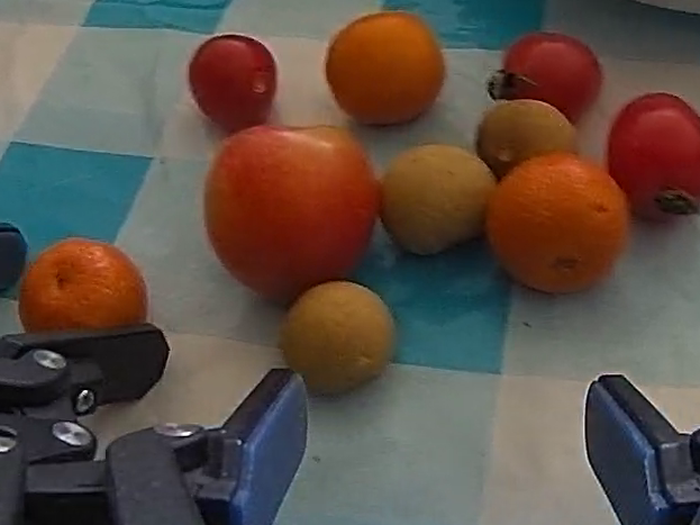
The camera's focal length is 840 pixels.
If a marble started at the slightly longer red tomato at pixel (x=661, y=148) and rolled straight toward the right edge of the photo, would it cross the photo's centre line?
no
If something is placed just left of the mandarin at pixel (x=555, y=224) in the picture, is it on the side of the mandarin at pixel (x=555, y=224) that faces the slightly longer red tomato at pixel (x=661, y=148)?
no
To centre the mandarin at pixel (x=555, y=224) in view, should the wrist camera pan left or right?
right
